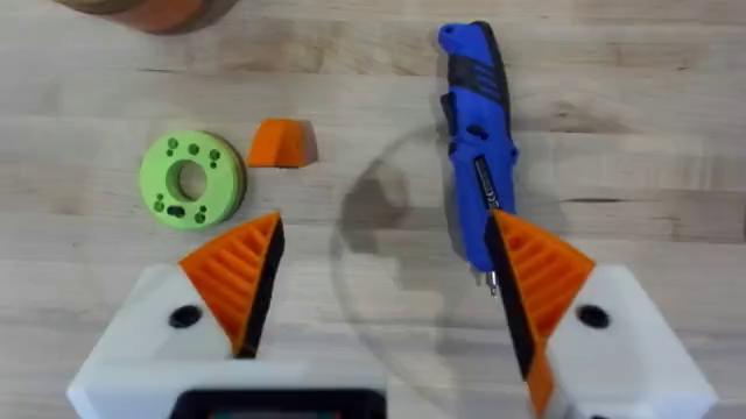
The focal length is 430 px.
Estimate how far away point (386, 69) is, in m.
0.375
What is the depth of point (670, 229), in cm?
37.1
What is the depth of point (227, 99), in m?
0.386
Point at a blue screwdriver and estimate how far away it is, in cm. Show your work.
Position in the image: (477, 140)
Endpoints: (449, 156), (515, 147)
Size in the image = √((515 − 449)² + (156 − 147)²) = 67 px
Physical size ≈ 5.3 cm
Distance = focal length × physical size ÷ size in the image = 430 × 5.3 ÷ 67 = 34.0 cm
